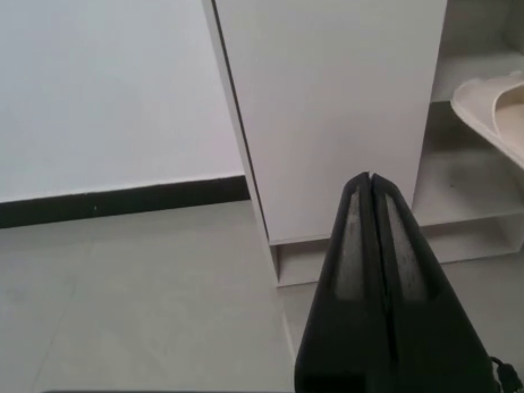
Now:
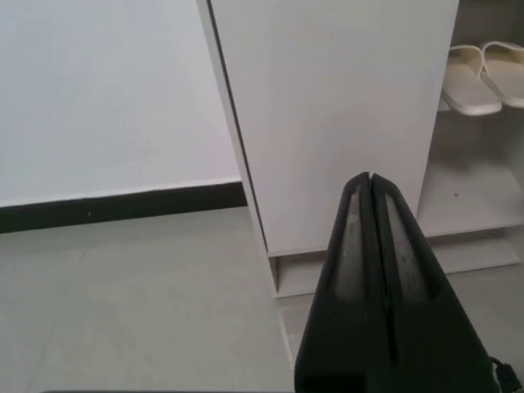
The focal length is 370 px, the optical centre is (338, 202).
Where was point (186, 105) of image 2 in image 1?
[189, 101]
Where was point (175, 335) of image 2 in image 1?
[180, 324]
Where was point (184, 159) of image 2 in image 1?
[187, 154]
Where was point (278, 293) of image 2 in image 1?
[279, 282]
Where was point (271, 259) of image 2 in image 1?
[272, 248]
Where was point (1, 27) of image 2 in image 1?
[12, 27]
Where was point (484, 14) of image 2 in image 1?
[477, 10]
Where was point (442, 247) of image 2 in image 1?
[439, 237]
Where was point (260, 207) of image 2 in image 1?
[262, 199]
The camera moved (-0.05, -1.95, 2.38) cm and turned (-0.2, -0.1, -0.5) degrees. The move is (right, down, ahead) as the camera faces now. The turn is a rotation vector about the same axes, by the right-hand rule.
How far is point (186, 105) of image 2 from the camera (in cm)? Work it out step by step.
In image 1: (189, 101)
Lens distortion: small
With the camera's turn undone = (189, 101) rotated by (0.2, 0.1, 0.5) degrees = (190, 98)
Disparity in y = 98 - 105 = -7 px, too small to triangulate
Estimated depth ~ 73.5 cm
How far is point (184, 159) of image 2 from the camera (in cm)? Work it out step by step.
In image 1: (187, 154)
Lens distortion: small
With the camera's turn undone = (187, 154) rotated by (0.2, 0.1, 0.5) degrees = (188, 151)
Disparity in y = 151 - 159 = -8 px, too small to triangulate
Estimated depth ~ 81.3 cm
